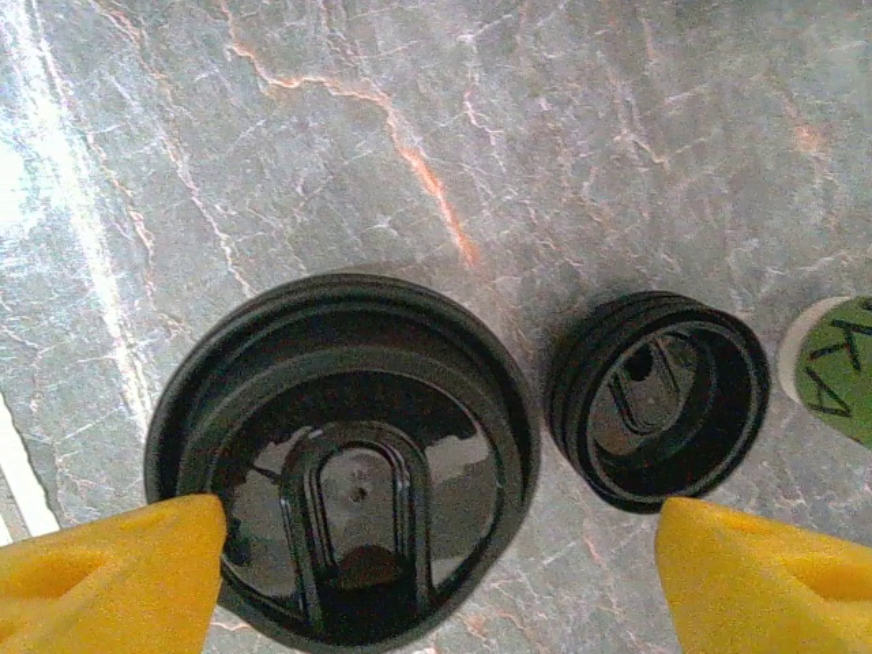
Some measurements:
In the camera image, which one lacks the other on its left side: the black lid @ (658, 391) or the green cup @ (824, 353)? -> the black lid
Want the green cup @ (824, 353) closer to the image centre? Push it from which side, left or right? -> right
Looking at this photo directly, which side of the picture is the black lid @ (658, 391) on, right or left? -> right
